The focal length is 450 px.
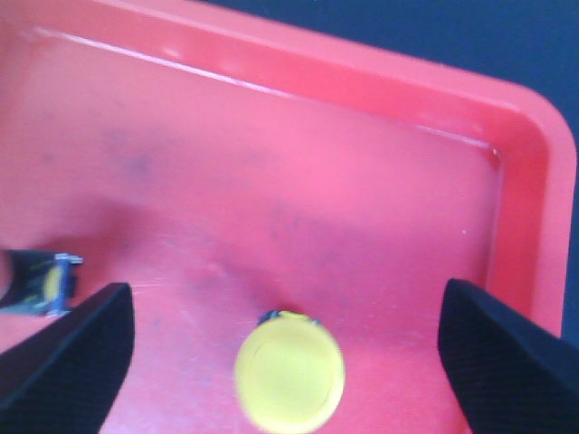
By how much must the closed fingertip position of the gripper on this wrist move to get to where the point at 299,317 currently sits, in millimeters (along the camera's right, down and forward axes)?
(4, 12, 41)

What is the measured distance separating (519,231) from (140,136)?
21.3cm

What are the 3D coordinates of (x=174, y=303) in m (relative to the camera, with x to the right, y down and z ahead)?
(-0.059, 0.053, 0.233)

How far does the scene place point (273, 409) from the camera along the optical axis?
0.151 metres

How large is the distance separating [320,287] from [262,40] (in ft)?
0.449

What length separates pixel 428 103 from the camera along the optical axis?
25.3 centimetres

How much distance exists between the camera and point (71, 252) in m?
0.236

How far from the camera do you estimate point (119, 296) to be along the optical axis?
0.105m

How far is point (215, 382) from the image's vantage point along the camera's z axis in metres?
0.225

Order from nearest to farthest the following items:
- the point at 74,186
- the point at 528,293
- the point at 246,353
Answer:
the point at 246,353
the point at 528,293
the point at 74,186

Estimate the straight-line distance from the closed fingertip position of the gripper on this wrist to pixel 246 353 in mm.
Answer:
45

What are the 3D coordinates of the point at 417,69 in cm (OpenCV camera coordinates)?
(7.0, -7.2, 24.1)

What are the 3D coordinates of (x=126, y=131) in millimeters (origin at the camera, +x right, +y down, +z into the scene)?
(-92, -40, 254)

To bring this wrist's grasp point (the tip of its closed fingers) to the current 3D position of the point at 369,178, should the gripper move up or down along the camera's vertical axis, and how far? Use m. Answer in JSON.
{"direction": "up", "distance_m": 0.044}

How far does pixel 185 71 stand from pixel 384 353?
0.195 m

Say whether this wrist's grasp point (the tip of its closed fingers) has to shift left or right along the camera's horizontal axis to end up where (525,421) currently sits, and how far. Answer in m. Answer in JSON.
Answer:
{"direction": "right", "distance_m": 0.039}

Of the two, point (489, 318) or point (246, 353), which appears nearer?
point (489, 318)

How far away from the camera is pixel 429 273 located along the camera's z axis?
24.6cm

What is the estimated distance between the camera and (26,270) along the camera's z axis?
7.51 inches

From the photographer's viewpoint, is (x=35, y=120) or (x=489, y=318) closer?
(x=489, y=318)

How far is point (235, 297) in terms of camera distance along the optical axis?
23.6 cm

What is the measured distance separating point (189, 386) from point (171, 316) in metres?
0.036

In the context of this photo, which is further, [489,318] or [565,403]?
[489,318]

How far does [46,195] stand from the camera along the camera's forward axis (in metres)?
0.243

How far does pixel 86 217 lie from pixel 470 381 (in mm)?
210

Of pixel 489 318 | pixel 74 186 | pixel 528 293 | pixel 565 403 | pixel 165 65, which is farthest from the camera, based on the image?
pixel 165 65

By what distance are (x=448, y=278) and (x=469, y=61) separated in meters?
0.136
